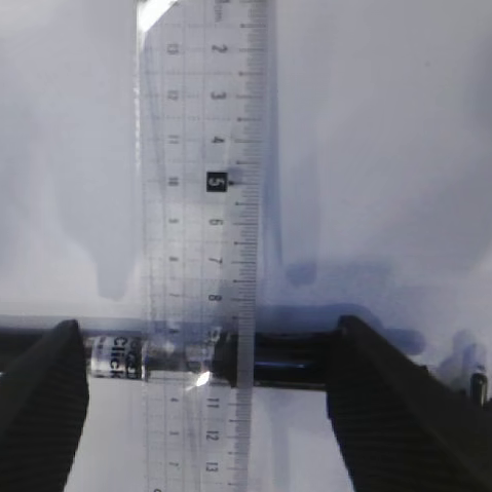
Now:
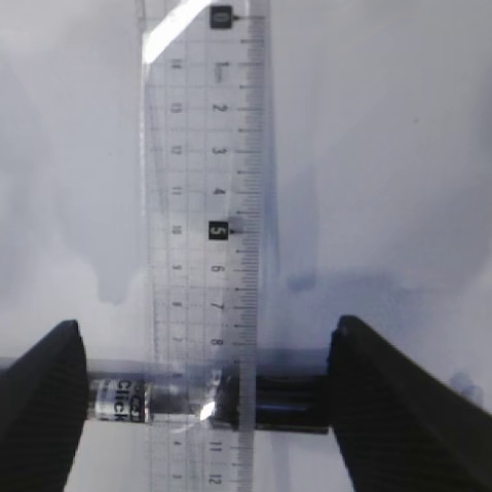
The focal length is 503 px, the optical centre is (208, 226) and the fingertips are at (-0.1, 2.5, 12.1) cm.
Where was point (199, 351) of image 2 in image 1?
[197, 308]
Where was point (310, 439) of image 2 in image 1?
[309, 395]
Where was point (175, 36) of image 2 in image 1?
out of view
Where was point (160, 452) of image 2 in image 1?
[157, 409]
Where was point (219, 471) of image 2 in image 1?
[216, 428]
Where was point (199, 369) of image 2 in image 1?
[197, 325]
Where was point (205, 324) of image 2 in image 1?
[203, 280]
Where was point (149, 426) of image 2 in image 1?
[145, 383]
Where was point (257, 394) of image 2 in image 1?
[255, 352]
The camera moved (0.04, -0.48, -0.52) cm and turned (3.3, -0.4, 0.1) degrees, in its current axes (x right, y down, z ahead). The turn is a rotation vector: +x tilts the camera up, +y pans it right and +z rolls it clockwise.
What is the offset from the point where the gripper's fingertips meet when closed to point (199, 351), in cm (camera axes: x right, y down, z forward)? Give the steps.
In image 1: (197, 308)
Lens distortion: small
Corrected for the turn = (197, 308) rotated by (-3.3, 0.4, -0.1) degrees = (201, 338)
Parallax in y = 338 - 351 = -13 px
Pixels from centre = 338 - 226 = 112 px
Depth = (focal length × move down - pixels from centre × move ahead) / parallax = (503 × (-0.48) - 112 × (-0.52)) / (-13) = (-241.44 - (-58.24)) / (-13) = -183.2 / (-13) = 14.1 cm
Right of the camera = (x - centre x) × depth / focal length = (199 - 208) × 14.1 / 503 = -0.3 cm
Down from the camera = (y - centre y) × depth / focal length = (351 - 226) × 14.1 / 503 = 3.5 cm
From the fingertips = (right, down, depth) - fingertips = (-0.3, 3.5, 14.1) - (-0.1, 2.5, 12.1) = (-0.2, 1.0, 2.0) cm
If I closed now, would that point be between the fingertips? maybe
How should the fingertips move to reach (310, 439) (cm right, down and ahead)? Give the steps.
In image 1: (309, 395)
Lens distortion: small, but the shift is too small to rely on once the turn is undone
Depth ≈ 15.0 cm
Right of the camera = (x - centre x) × depth / focal length = (310 - 208) × 15.0 / 503 = 3.0 cm
Down from the camera = (y - centre y) × depth / focal length = (439 - 226) × 15.0 / 503 = 6.4 cm
From the fingertips = (right, down, depth) - fingertips = (3.0, 6.4, 15.0) - (-0.1, 2.5, 12.1) = (3.1, 3.9, 2.9) cm
If I closed now, would that point be between the fingertips? no
